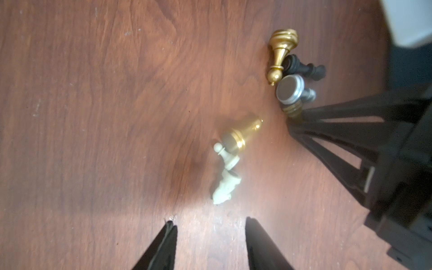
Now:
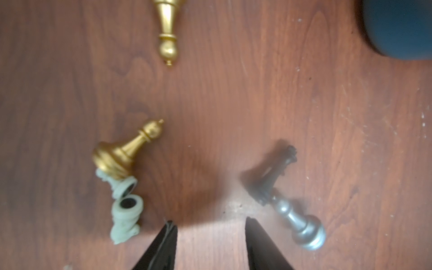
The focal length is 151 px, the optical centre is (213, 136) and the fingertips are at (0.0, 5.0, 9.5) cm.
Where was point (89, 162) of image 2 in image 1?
[207, 139]
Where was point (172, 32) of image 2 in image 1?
[281, 65]
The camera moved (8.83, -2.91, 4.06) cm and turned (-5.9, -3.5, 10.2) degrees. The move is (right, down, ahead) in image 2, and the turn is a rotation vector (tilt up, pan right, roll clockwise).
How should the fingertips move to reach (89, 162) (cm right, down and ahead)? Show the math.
Same point in image 1: (207, 139)
Lens distortion: small
Without the rotation = (207, 139) rotated by (5.9, 3.5, -10.2) degrees = (215, 124)
Shift in x = 215 - 89 = 126 px
Pixels from centre = 215 - 213 = 2 px
Depth = (focal length · move right - pixels from centre · move ahead) / shift = (151 · 8.83 - 2 · 4.06) / 126 = (1333.33 - 8.12) / 126 = 1325.21 / 126 = 10.5 cm
Right of the camera = (x - centre x) · depth / focal length = (89 - 213) · 10.5 / 151 = -8.6 cm
Down from the camera = (y - centre y) · depth / focal length = (162 - 136) · 10.5 / 151 = 1.8 cm
Offset = (right, down, depth) - fingertips = (-8.6, 1.8, 10.5) - (0.0, 5.0, 9.5) = (-8.6, -3.2, 1.0) cm
Between the fingers? no
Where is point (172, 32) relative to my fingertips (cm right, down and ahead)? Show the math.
Same point in image 1: (281, 65)
Lens distortion: small
Without the rotation = (281, 65) rotated by (5.9, 3.5, -10.2) degrees = (280, 29)
Shift in x = 280 - 172 = 108 px
Pixels from centre = 280 - 213 = 67 px
Depth = (focal length · move right - pixels from centre · move ahead) / shift = (151 · 8.83 - 67 · 4.06) / 108 = (1333.33 - 272.02) / 108 = 1061.31 / 108 = 9.8 cm
Right of the camera ≈ -2.7 cm
Down from the camera ≈ -6.3 cm
Offset = (right, down, depth) - fingertips = (-2.7, -6.3, 9.8) - (0.0, 5.0, 9.5) = (-2.7, -11.3, 0.3) cm
Between the fingers? no
